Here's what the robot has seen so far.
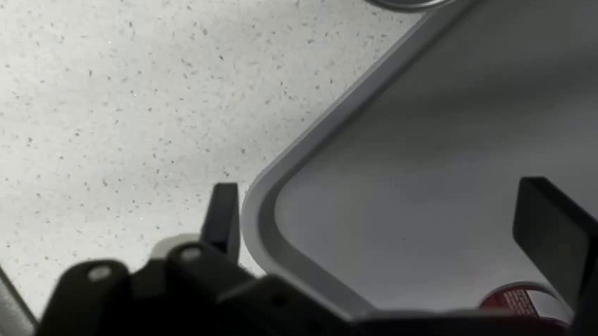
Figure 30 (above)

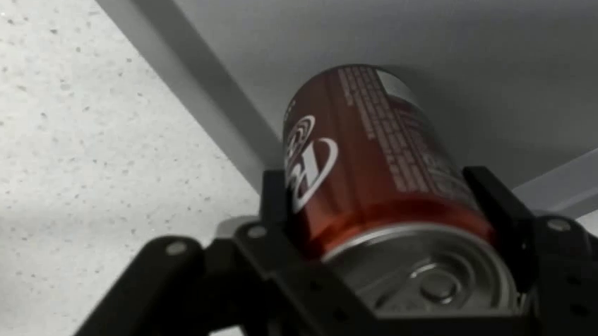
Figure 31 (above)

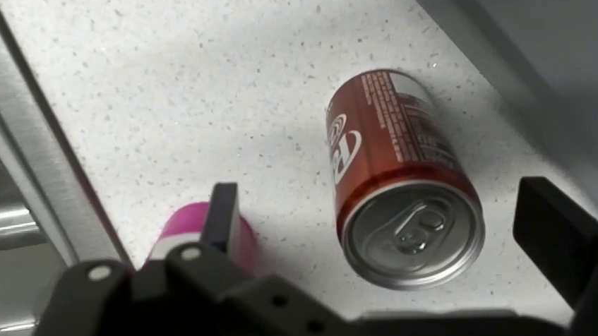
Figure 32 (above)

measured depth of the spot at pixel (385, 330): 94 millimeters
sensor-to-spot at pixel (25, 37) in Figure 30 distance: 287 millimeters
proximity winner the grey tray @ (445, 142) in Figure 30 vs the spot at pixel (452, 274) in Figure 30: the grey tray @ (445, 142) in Figure 30
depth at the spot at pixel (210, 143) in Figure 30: 315 millimeters
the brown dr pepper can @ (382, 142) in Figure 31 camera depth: 148 millimeters
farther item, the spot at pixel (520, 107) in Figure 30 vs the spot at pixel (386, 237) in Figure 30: the spot at pixel (386, 237) in Figure 30
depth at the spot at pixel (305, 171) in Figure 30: 320 millimeters
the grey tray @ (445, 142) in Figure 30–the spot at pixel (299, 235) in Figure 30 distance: 111 millimeters
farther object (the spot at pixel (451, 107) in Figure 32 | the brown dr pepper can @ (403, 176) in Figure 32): the spot at pixel (451, 107) in Figure 32
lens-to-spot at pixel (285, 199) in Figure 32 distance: 309 millimeters
